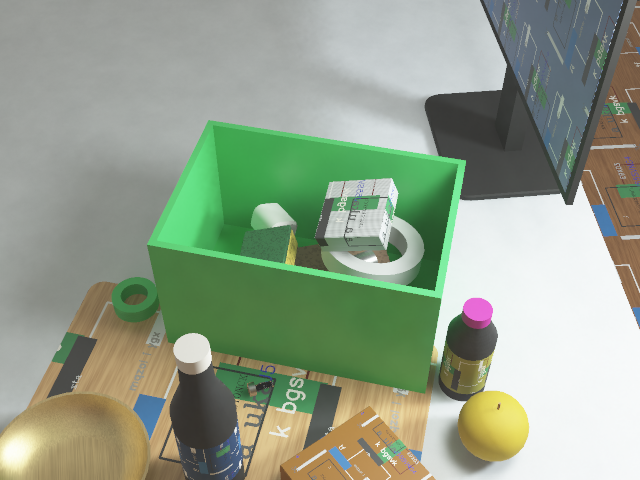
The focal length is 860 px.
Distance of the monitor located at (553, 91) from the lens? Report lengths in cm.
97.0cm.

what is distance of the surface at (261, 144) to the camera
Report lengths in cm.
100.3cm.

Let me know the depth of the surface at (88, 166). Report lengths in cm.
119.9cm.

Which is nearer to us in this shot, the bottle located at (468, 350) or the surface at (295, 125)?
The bottle located at (468, 350).

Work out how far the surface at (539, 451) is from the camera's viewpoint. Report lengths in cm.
90.8cm.

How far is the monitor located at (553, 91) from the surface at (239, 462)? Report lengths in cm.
52.9cm.

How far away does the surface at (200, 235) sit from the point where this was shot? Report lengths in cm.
102.6cm.

